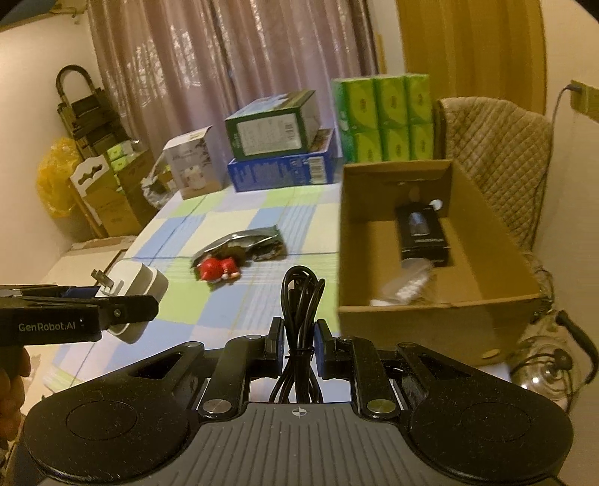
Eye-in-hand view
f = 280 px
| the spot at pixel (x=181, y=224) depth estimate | 71.1 centimeters |
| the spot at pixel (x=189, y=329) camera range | 43.1 centimeters |
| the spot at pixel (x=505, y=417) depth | 4.4 centimeters |
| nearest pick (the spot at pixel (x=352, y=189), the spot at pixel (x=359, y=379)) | The spot at pixel (x=359, y=379) |
